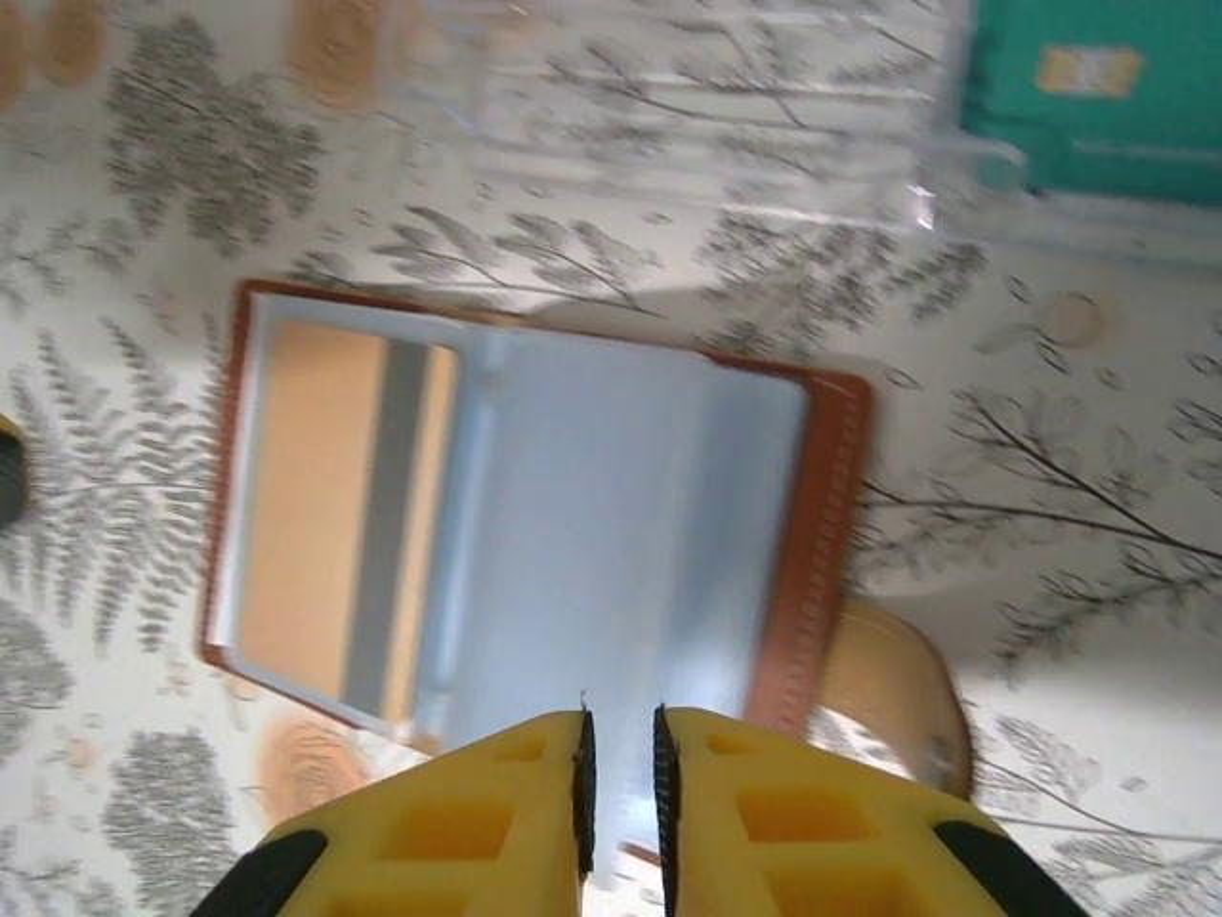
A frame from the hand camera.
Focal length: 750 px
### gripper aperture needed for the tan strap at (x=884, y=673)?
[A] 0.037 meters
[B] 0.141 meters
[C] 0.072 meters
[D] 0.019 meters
[D] 0.019 meters

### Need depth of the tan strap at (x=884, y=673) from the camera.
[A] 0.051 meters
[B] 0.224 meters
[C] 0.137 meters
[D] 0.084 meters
[C] 0.137 meters

